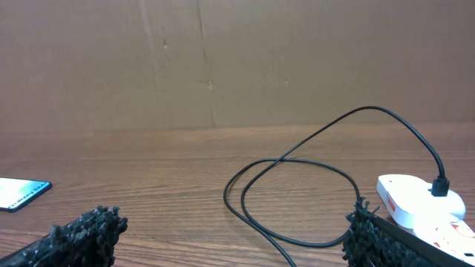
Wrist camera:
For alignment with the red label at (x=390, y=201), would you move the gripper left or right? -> Right!
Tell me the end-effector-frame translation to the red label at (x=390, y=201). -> 19.1 centimetres to the right, 13.0 centimetres down, 16.4 centimetres forward.
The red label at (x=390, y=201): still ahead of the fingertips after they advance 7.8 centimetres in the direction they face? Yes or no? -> Yes.
